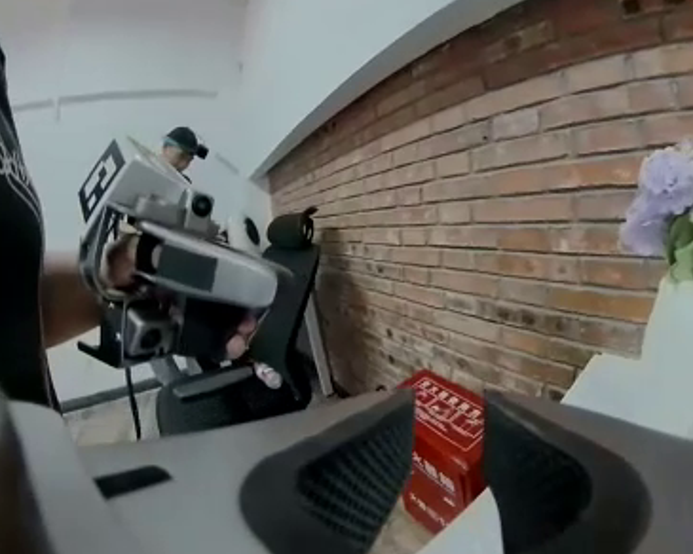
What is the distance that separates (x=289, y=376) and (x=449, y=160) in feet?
3.15

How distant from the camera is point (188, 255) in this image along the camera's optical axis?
16.9 centimetres

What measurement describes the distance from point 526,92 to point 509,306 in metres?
0.46

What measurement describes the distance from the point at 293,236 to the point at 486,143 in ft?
2.73

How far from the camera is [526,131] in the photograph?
432mm

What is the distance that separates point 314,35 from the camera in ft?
2.87

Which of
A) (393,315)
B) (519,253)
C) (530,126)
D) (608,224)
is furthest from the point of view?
(393,315)

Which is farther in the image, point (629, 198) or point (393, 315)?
point (393, 315)

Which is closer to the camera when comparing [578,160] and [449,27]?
[578,160]

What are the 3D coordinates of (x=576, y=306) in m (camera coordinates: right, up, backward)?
(0.417, -0.065, -0.417)

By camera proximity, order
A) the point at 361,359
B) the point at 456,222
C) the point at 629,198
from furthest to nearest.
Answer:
the point at 361,359 → the point at 456,222 → the point at 629,198

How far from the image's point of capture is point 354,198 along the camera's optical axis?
1.09 metres

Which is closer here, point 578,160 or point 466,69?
point 578,160

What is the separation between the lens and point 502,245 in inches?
21.51

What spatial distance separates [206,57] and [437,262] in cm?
251.1

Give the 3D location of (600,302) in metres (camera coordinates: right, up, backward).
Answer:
(0.436, -0.057, -0.371)

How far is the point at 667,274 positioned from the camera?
0.15 m

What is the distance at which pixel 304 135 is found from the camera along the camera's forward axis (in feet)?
4.18

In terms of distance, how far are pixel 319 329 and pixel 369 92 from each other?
132.2 cm

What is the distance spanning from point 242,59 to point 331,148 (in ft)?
5.58

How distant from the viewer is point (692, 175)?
89 mm

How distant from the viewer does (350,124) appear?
3.333 feet

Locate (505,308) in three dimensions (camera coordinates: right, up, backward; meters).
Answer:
(0.349, -0.077, -0.571)
